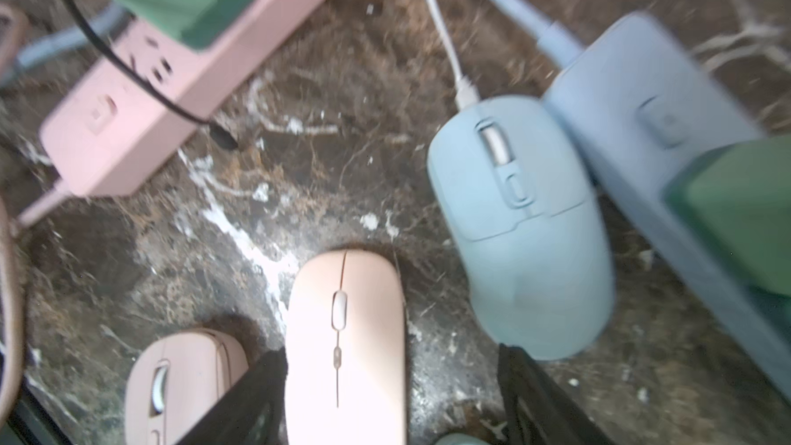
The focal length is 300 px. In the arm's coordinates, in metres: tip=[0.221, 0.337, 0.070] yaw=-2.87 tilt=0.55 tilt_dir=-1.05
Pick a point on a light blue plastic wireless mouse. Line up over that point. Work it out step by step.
Light blue plastic wireless mouse: pixel (522, 231)
Where the gripper would land: (408, 320)
Error right in the image ≈ 0.044 m
Error up in the image ≈ 0.040 m
Image right, in the arm's axes = (cos(yaw), sin(yaw)) = (cos(-2.87), sin(-2.87)) = (-0.963, -0.268)
Image up, in the arm's axes = (-sin(yaw), cos(yaw)) = (0.268, -0.963)
Move = error right × image right + error up × image up = 0.044 × (-0.963, -0.268) + 0.040 × (0.268, -0.963) = (-0.032, -0.050) m
Goal = tip + move = (0.221, 0.337) + (-0.032, -0.050) = (0.189, 0.287) m
Length of the move = √((-0.032)² + (-0.050)²) = 0.059 m
Lined up to begin with (within 0.02 m)? 0.059 ≥ 0.02, so no
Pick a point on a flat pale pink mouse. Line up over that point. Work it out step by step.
Flat pale pink mouse: pixel (346, 335)
Where the gripper would land: (408, 320)
Error right in the image ≈ -0.026 m
Error up in the image ≈ -0.005 m
Image right, in the arm's axes = (cos(yaw), sin(yaw)) = (cos(-2.87), sin(-2.87)) = (-0.963, -0.268)
Image up, in the arm's axes = (-sin(yaw), cos(yaw)) = (0.268, -0.963)
Move = error right × image right + error up × image up = -0.026 × (-0.963, -0.268) + (-0.005) × (0.268, -0.963) = (0.024, 0.012) m
Goal = tip + move = (0.221, 0.337) + (0.024, 0.012) = (0.245, 0.349) m
Length of the move = √(0.024² + 0.012²) = 0.027 m
Lined up to begin with (within 0.02 m)? 0.027 ≥ 0.02, so no
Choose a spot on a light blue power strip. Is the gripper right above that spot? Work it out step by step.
Light blue power strip: pixel (650, 116)
Where the gripper would land: (408, 320)
Error right in the image ≈ 0.093 m
Error up in the image ≈ 0.081 m
Image right, in the arm's axes = (cos(yaw), sin(yaw)) = (cos(-2.87), sin(-2.87)) = (-0.963, -0.268)
Image up, in the arm's axes = (-sin(yaw), cos(yaw)) = (0.268, -0.963)
Move = error right × image right + error up × image up = 0.093 × (-0.963, -0.268) + 0.081 × (0.268, -0.963) = (-0.068, -0.103) m
Goal = tip + move = (0.221, 0.337) + (-0.068, -0.103) = (0.153, 0.234) m
Length of the move = √((-0.068)² + (-0.103)²) = 0.123 m
Lined up (within 0.02 m)? 0.123 ≥ 0.02, so no
